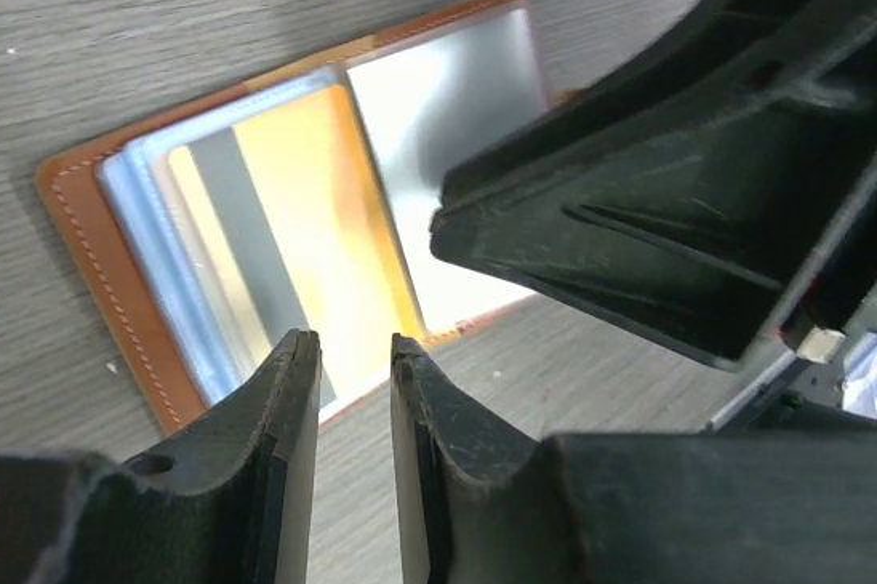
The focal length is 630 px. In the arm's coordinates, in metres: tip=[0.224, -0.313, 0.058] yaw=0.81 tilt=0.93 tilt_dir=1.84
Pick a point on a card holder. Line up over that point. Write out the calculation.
Card holder: pixel (68, 181)
Going straight down, the gripper lands at: (281, 324)
Gap right in the image ≈ -0.054 m
Gap up in the image ≈ 0.039 m
Image right, in the arm's axes = (cos(yaw), sin(yaw)) = (cos(0.81), sin(0.81)) = (0.689, 0.724)
Image up, in the arm's axes = (-sin(yaw), cos(yaw)) = (-0.724, 0.689)
Move = gap right * image right + gap up * image up = -0.054 * (0.689, 0.724) + 0.039 * (-0.724, 0.689) = (-0.065, -0.012) m
Target = tip + move = (0.224, -0.313) + (-0.065, -0.012) = (0.159, -0.325) m
Length of the move = sqrt((-0.065)^2 + (-0.012)^2) = 0.066 m
Already lined up (within 0.02 m)? 0.066 >= 0.02, so no
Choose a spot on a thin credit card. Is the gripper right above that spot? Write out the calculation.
Thin credit card: pixel (288, 228)
Going straight down, the gripper lands at: (281, 324)
Gap right in the image ≈ 0.001 m
Gap up in the image ≈ 0.028 m
Image right, in the arm's axes = (cos(yaw), sin(yaw)) = (cos(0.81), sin(0.81)) = (0.689, 0.724)
Image up, in the arm's axes = (-sin(yaw), cos(yaw)) = (-0.724, 0.689)
Move = gap right * image right + gap up * image up = 0.001 * (0.689, 0.724) + 0.028 * (-0.724, 0.689) = (-0.020, 0.020) m
Target = tip + move = (0.224, -0.313) + (-0.020, 0.020) = (0.204, -0.293) m
Length of the move = sqrt((-0.020)^2 + 0.020^2) = 0.028 m
Lined up (within 0.02 m)? 0.028 >= 0.02, so no
